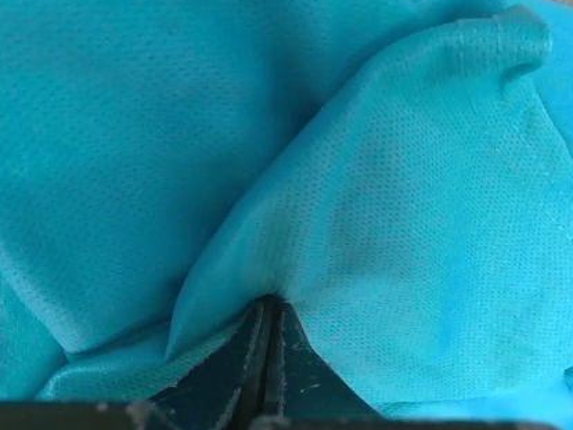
Between the spot at (350,10) and the spot at (85,354), the greater distance from the camera belongs to the spot at (85,354).
As for the spot at (352,408) and the spot at (492,2), the farther away is the spot at (492,2).
Relative to the camera, the spot at (342,101) sits at a depth of 4.6 inches.
